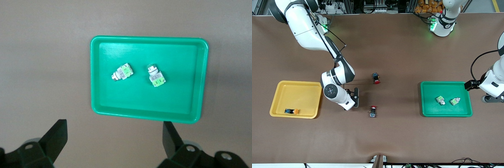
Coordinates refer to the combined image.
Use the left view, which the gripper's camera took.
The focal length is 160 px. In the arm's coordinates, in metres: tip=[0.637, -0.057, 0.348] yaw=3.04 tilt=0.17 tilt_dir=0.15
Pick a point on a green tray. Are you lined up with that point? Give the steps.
Green tray: pixel (99, 75)
Going straight down, the gripper lands at: (140, 74)
Error right in the picture ≈ -0.133 m
Error up in the picture ≈ -0.007 m
Picture right, in the arm's axes = (cos(yaw), sin(yaw)) = (cos(3.04), sin(3.04)) = (-0.995, 0.101)
Picture up, in the arm's axes = (-sin(yaw), cos(yaw)) = (-0.101, -0.995)
Move = error right * picture right + error up * picture up = -0.133 * (-0.995, 0.101) + (-0.007) * (-0.101, -0.995) = (0.133, -0.006) m
Goal = tip + move = (0.637, -0.057) + (0.133, -0.006) = (0.770, -0.063) m
Length of the move = sqrt(0.133^2 + (-0.006)^2) = 0.133 m
Lined up (within 0.02 m)? 0.133 >= 0.02, so no
